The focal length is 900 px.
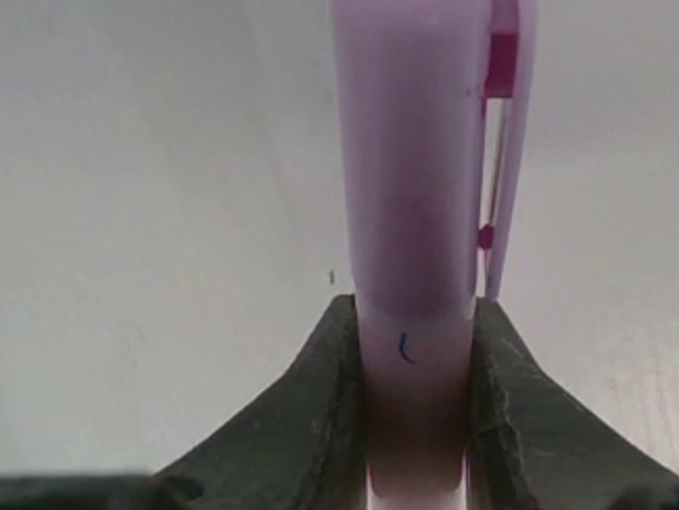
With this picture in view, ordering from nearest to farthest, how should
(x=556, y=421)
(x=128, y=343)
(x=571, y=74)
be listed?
(x=556, y=421), (x=571, y=74), (x=128, y=343)

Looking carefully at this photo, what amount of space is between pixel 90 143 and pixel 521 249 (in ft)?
0.315

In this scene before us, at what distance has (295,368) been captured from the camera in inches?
4.33

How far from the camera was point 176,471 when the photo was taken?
0.084 metres

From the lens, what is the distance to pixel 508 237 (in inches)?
7.06

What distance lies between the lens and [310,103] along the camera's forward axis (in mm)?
182

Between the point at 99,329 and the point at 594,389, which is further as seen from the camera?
the point at 99,329

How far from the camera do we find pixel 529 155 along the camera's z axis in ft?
0.564

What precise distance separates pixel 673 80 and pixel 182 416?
13.6 centimetres

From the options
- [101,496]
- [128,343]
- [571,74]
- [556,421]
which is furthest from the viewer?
[128,343]

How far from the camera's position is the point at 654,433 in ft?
0.610

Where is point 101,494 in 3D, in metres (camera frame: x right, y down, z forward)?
(-0.009, 0.009, 0.036)

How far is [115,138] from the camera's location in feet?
0.653

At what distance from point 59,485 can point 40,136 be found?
180mm

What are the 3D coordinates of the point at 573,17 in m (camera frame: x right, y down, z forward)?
(0.043, -0.044, 0.160)

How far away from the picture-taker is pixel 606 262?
175 mm

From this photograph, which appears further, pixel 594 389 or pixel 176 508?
pixel 594 389

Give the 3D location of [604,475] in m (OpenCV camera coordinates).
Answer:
(0.023, 0.019, 0.076)

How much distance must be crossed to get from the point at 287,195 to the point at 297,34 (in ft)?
0.112

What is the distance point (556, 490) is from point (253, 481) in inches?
0.98

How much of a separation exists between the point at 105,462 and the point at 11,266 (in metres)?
0.055

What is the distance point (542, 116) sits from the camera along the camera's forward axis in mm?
169

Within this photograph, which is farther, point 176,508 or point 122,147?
point 122,147
